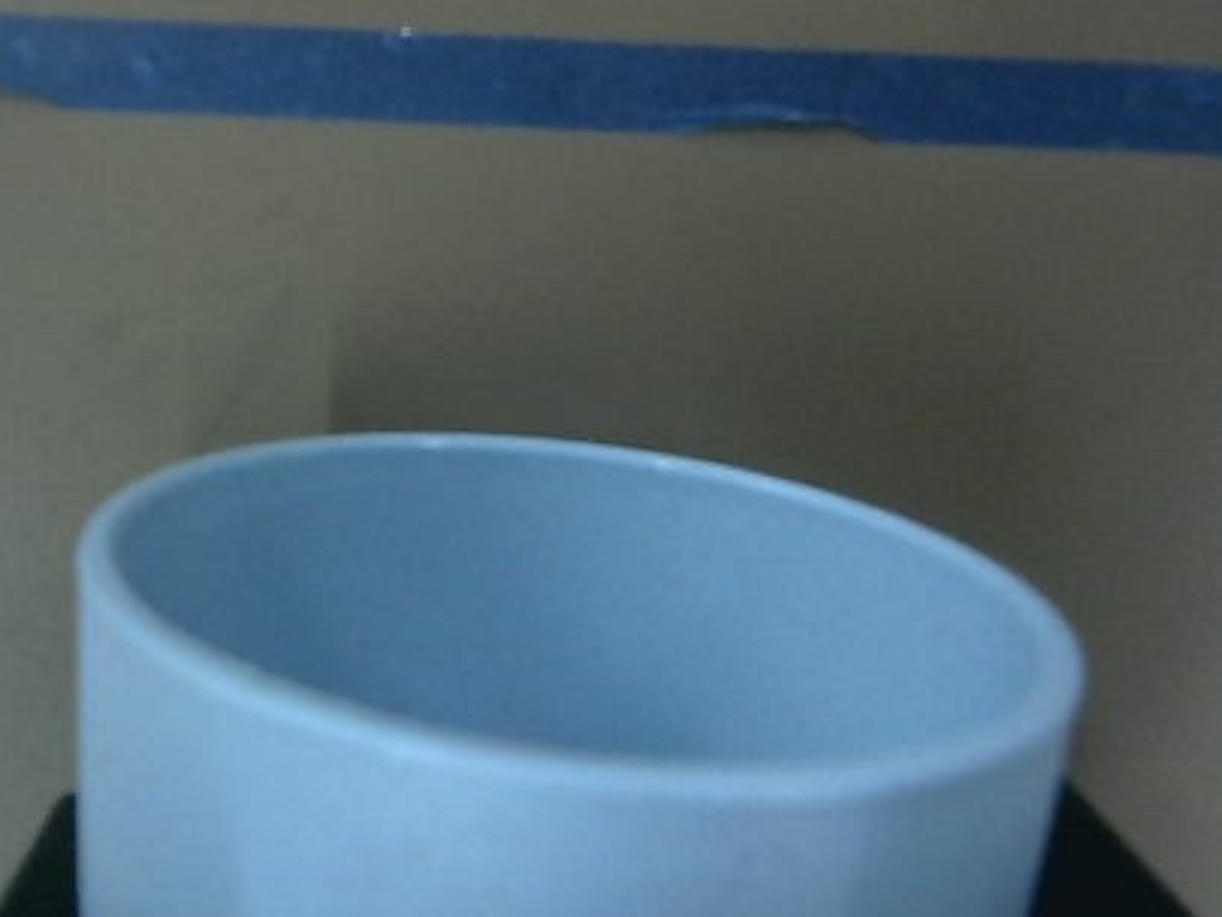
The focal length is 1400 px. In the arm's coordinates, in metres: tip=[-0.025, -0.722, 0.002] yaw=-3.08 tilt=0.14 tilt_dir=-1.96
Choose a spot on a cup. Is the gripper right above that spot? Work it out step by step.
Cup: at (454, 803)
Where the gripper would land: (554, 816)
Error right in the picture ~ -0.015 m
Error up in the picture ~ 0.024 m
Picture right, in the arm's axes = (cos(yaw), sin(yaw)) = (cos(-3.08), sin(-3.08)) = (-0.998, -0.062)
Picture up, in the arm's axes = (-sin(yaw), cos(yaw)) = (0.062, -0.998)
Move = error right * picture right + error up * picture up = -0.015 * (-0.998, -0.062) + 0.024 * (0.062, -0.998) = (0.016, -0.023) m
New position = tip + move = (-0.025, -0.722) + (0.016, -0.023) = (-0.009, -0.745) m
Length of the move = sqrt(0.016**2 + (-0.023)**2) = 0.028 m
Lined up (within 0.02 m)? 0.028 >= 0.02, so no
